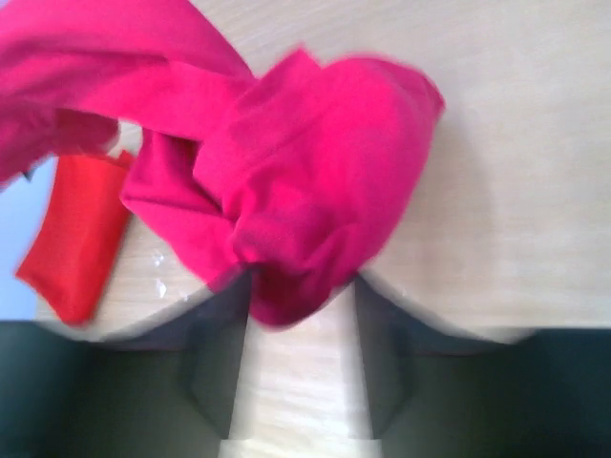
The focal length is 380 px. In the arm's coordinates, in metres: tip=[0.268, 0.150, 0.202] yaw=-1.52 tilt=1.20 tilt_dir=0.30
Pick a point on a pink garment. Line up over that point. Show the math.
Pink garment: at (284, 172)
Going straight down, the gripper lands at: (299, 273)
Error right in the image ≈ -0.008 m
Error up in the image ≈ 0.044 m
Image right, in the arm's axes = (cos(yaw), sin(yaw)) = (cos(-1.52), sin(-1.52)) = (0.051, -0.999)
Image up, in the arm's axes = (-sin(yaw), cos(yaw)) = (0.999, 0.051)
Move = error right · image right + error up · image up = -0.008 · (0.051, -0.999) + 0.044 · (0.999, 0.051) = (0.044, 0.010) m
New position = tip + move = (0.268, 0.150) + (0.044, 0.010) = (0.312, 0.160) m
Distance to move = √(0.044² + 0.010²) = 0.045 m
Lined up before moving (within 0.02 m)? 0.045 ≥ 0.02, so no
